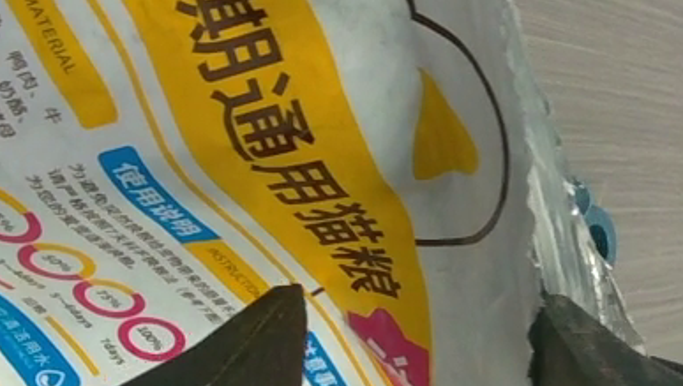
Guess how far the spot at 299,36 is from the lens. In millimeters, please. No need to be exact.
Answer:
Approximately 137mm
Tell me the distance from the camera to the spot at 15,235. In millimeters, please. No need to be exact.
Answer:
Approximately 183mm
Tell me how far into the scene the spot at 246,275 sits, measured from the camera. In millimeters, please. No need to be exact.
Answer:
Approximately 185mm
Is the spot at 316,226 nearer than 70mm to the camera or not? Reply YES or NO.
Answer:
NO
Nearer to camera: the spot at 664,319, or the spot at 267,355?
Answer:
The spot at 267,355
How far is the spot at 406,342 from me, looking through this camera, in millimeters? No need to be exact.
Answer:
Approximately 171mm
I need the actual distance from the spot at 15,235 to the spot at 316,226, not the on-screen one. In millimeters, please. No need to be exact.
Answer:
Approximately 72mm
